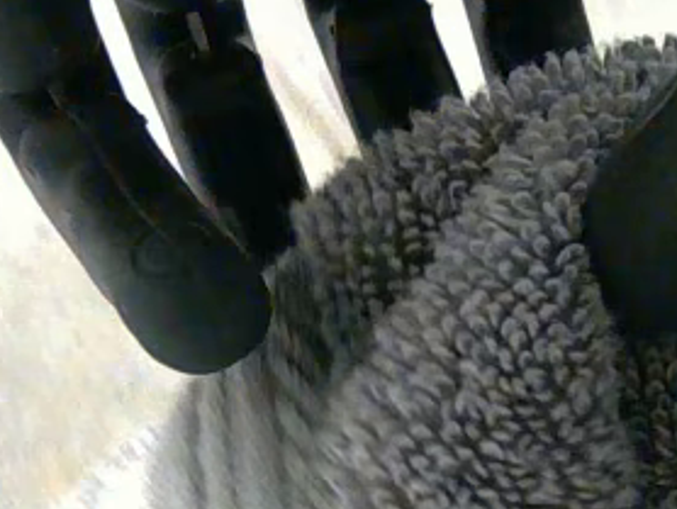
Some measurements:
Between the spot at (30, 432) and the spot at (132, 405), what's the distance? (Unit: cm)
6.9 cm.
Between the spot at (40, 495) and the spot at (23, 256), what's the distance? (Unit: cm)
16.4 cm.
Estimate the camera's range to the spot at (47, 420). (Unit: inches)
25.6 in.
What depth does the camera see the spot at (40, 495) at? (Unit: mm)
633 mm.
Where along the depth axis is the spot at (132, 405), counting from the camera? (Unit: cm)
64.2 cm.
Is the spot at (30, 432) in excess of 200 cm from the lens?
No.
